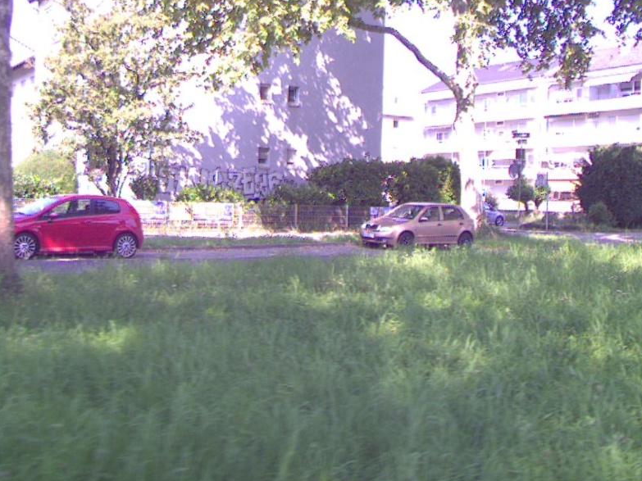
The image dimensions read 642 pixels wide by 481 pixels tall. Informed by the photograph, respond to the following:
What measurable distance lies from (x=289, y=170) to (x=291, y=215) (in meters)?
6.34

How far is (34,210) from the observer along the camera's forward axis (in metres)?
17.5

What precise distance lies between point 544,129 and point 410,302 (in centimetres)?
7137

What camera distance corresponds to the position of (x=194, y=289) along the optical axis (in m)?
7.59

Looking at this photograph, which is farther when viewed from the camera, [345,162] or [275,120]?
[275,120]

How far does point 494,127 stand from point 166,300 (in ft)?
255

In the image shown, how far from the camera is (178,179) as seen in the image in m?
33.7

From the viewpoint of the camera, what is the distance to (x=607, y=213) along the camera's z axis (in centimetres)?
4494

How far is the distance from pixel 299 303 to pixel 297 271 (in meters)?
2.20

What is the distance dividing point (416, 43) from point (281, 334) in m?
25.0

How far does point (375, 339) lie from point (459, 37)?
23.4m

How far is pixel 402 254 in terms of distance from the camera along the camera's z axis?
1180 cm

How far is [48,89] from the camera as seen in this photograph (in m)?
24.7

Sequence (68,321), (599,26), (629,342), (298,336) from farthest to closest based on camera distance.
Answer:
(599,26)
(629,342)
(298,336)
(68,321)

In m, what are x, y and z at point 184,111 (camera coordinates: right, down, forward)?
(-5.82, -5.27, 33.72)

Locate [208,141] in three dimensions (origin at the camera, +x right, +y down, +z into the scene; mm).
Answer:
(-4896, -4132, 34491)

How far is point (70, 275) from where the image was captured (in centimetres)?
838

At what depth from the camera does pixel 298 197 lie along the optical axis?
3154 centimetres

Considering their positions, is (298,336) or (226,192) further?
(226,192)

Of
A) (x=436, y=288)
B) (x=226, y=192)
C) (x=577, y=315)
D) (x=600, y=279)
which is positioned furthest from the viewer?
(x=226, y=192)

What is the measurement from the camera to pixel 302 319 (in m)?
6.70

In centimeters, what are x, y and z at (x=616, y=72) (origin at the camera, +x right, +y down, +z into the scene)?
(2461, -1368, 7127)

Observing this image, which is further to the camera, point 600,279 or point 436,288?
point 600,279
